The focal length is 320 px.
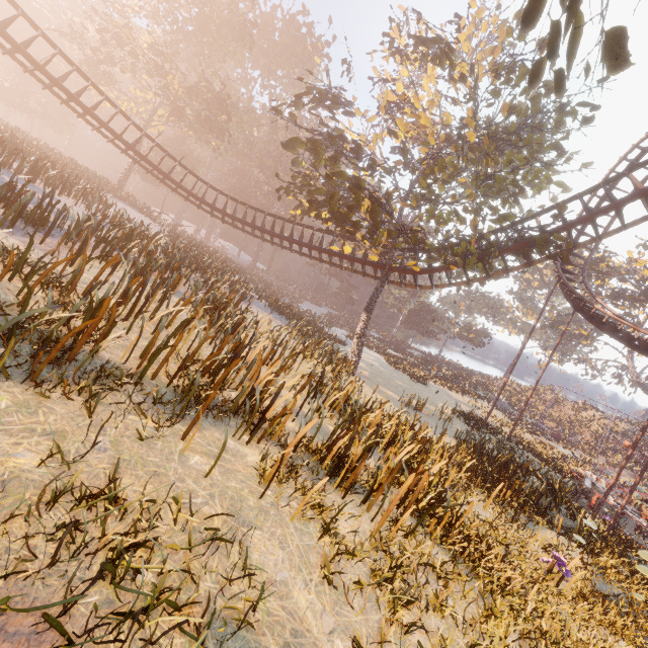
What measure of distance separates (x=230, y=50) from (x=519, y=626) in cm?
4986

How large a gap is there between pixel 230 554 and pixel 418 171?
17808 millimetres

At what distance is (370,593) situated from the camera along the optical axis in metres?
4.00

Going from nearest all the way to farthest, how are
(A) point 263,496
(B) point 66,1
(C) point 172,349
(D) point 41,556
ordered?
(D) point 41,556, (A) point 263,496, (C) point 172,349, (B) point 66,1

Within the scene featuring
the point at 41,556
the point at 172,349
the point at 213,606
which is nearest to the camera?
the point at 41,556

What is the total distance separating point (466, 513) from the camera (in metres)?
7.16

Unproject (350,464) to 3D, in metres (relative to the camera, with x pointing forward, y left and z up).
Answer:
(5.81, -0.48, -2.52)

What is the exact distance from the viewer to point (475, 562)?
20.8 feet

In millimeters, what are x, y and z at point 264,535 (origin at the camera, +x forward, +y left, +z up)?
(3842, 702, -2503)

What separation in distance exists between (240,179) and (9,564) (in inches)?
2433

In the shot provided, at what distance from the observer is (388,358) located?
36875 millimetres

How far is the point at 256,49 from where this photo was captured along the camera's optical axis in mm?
42031

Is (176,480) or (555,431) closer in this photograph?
(176,480)

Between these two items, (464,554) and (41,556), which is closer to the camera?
(41,556)

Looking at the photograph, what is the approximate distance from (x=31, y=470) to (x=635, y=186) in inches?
783

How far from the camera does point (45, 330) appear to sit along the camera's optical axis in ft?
15.4

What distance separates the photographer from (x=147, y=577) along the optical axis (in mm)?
2619

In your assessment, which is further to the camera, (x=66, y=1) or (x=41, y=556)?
(x=66, y=1)

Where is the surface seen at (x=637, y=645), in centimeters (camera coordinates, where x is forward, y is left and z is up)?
(719, -695, -713)

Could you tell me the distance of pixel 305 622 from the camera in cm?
312

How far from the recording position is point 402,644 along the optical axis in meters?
3.57

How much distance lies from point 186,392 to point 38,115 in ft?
219

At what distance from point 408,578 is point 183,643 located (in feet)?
11.8
